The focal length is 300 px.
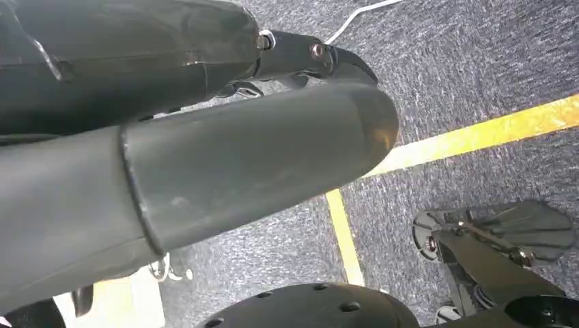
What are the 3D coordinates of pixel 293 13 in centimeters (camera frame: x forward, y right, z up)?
(85.5, 1.3, 44.1)

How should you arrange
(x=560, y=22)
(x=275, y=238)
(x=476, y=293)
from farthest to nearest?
(x=275, y=238) → (x=560, y=22) → (x=476, y=293)

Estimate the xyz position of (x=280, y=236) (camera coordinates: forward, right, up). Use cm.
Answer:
(91.1, -2.6, -21.8)

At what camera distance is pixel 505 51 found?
502 mm

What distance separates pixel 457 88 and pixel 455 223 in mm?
251

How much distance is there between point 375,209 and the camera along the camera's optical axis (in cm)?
66.6

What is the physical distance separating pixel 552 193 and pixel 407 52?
0.365 meters

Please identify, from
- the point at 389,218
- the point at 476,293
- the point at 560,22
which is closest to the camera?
the point at 476,293

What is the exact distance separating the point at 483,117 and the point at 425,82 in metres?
0.130

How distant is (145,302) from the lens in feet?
5.204

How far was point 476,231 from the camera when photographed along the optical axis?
1.590ft

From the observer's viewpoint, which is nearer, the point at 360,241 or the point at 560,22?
the point at 560,22

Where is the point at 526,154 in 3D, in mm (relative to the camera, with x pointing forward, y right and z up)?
(477, 387, 18)

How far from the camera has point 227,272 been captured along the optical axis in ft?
3.590

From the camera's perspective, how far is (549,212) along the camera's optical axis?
0.452m

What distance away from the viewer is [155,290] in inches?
64.28

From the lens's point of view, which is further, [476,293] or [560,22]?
[560,22]

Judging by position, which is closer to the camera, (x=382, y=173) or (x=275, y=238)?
(x=382, y=173)

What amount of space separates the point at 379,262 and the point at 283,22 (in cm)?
71.2

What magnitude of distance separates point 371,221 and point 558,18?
0.474 metres

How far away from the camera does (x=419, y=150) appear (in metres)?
0.598

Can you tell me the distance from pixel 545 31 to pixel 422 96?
0.203 metres

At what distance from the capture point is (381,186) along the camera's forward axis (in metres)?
0.658
